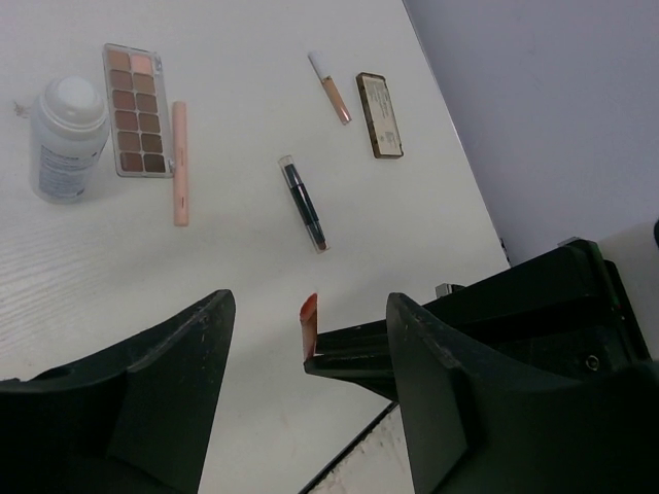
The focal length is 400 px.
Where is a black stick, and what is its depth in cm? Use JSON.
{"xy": [304, 203], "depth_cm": 47.7}
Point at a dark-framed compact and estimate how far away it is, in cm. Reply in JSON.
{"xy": [378, 113], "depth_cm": 58.7}
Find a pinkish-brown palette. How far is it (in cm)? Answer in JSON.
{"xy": [137, 111], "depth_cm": 38.7}
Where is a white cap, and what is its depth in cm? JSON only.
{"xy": [318, 63], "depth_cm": 54.3}
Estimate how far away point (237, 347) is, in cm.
40.7
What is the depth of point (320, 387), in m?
0.457
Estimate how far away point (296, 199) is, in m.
0.479
